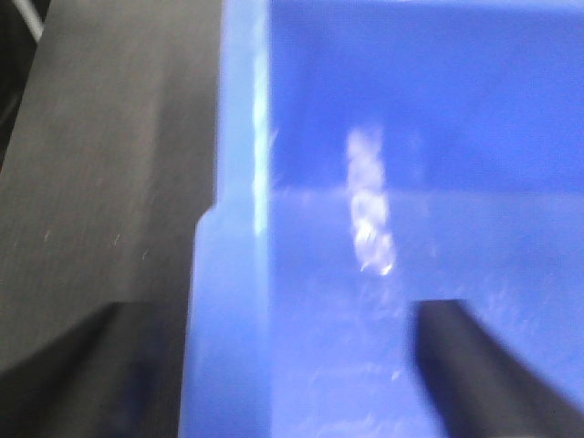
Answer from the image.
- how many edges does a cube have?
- 12 edges
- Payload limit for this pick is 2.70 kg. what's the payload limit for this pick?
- The payload limit is 2.70 kg.
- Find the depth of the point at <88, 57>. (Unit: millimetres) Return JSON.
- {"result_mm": 391}
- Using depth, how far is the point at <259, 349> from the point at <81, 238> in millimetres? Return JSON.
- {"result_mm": 243}
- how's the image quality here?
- Soft and blurry, low detail
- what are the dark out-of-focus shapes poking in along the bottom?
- They look like the tips of the gripper's fingers.
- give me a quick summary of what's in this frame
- A close-up of a smooth, shiny object beside a dark grey surface, with two blurry dark gripper tips at the bottom.
